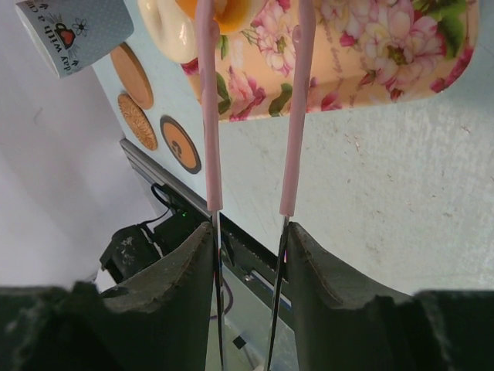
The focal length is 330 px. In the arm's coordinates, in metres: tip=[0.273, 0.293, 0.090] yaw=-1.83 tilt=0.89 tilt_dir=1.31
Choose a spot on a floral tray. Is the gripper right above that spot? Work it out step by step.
Floral tray: pixel (393, 44)
Spot straight below the gripper: (367, 144)
Gap right in the image ≈ -0.002 m
Gap up in the image ≈ 0.057 m
Image right, in the arm's axes = (cos(yaw), sin(yaw)) = (cos(-1.83), sin(-1.83)) = (-0.256, -0.967)
Image up, in the arm's axes = (-sin(yaw), cos(yaw)) = (0.967, -0.256)
Move = gap right × image right + gap up × image up = -0.002 × (-0.256, -0.967) + 0.057 × (0.967, -0.256) = (0.056, -0.013) m
New position = tip + move = (0.273, 0.293) + (0.056, -0.013) = (0.329, 0.280) m
Distance to move = √(0.056² + (-0.013)²) = 0.057 m
Lined up (within 0.02 m)? 0.057 ≥ 0.02, so no
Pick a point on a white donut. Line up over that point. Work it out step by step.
White donut: pixel (168, 23)
Spot straight below the gripper: (367, 144)
Gap right in the image ≈ -0.130 m
Gap up in the image ≈ 0.033 m
Image right, in the arm's axes = (cos(yaw), sin(yaw)) = (cos(-1.83), sin(-1.83)) = (-0.256, -0.967)
Image up, in the arm's axes = (-sin(yaw), cos(yaw)) = (0.967, -0.256)
Move = gap right × image right + gap up × image up = -0.130 × (-0.256, -0.967) + 0.033 × (0.967, -0.256) = (0.065, 0.117) m
New position = tip + move = (0.273, 0.293) + (0.065, 0.117) = (0.338, 0.410) m
Distance to move = √(0.065² + 0.117²) = 0.134 m
Lined up already (within 0.02 m)? 0.134 ≥ 0.02, so no
